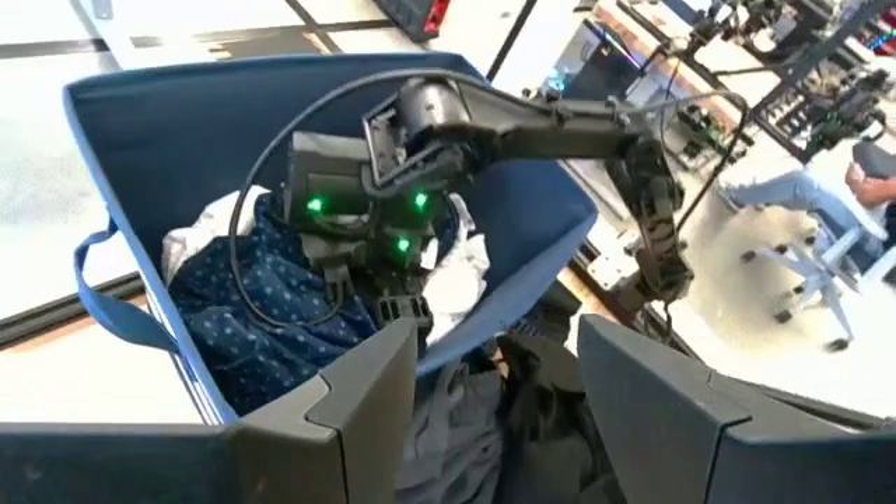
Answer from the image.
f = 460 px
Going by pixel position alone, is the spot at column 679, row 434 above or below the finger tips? below
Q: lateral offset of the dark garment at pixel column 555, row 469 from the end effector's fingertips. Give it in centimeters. right 8.7 centimeters
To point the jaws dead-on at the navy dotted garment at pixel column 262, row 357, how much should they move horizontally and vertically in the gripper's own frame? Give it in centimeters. left 14.9 centimeters, down 12.8 centimeters
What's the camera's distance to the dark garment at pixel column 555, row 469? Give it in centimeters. ~42.5 centimeters
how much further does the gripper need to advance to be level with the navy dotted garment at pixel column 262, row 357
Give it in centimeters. ~18.9 centimeters
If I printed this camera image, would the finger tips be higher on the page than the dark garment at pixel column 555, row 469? yes
